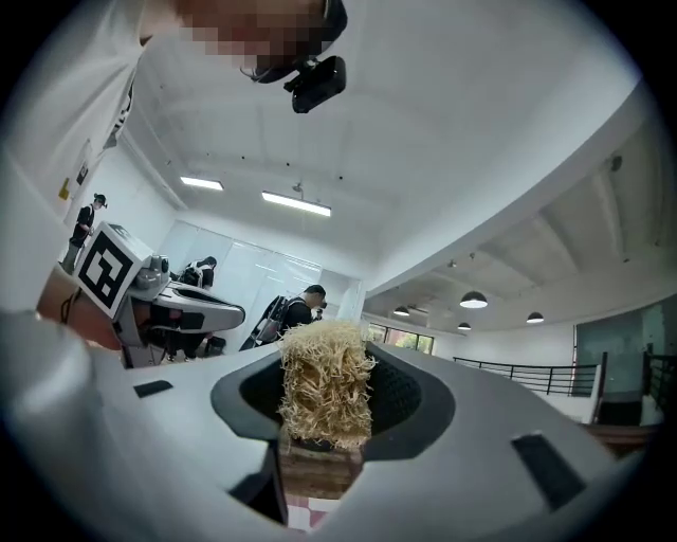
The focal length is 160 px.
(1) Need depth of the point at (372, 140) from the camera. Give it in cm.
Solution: Estimated at 200.9cm.
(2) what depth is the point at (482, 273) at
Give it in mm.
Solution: It's about 3625mm away.
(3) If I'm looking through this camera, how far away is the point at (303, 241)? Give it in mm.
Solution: 3626mm from the camera.
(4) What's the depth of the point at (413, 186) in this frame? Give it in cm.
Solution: I'd estimate 242.0cm.
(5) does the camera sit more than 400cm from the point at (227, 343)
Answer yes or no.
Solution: no
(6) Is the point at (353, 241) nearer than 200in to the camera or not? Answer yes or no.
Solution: yes
